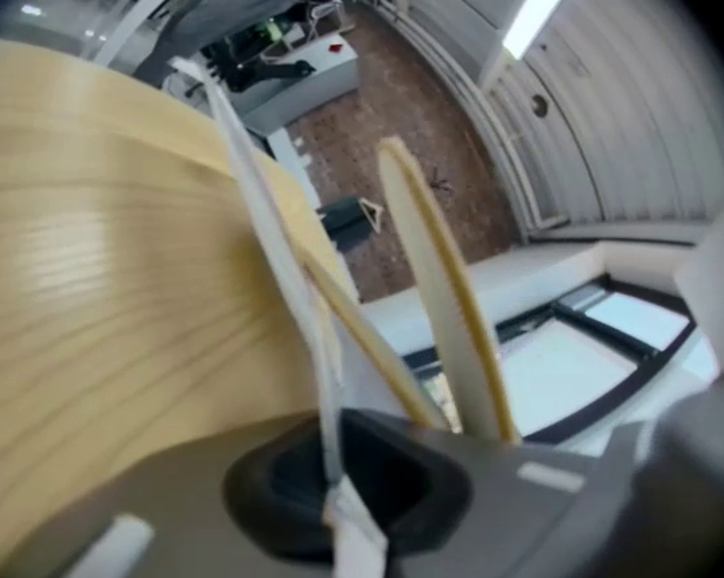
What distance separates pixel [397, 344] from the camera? roughly 142.8 cm
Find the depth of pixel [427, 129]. roughly 218.5 cm
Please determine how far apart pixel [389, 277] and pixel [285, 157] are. roughly 213.0 cm
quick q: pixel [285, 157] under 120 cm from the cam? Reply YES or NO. NO
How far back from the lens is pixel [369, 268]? roughly 253.2 cm
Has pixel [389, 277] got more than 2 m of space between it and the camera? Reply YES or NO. YES
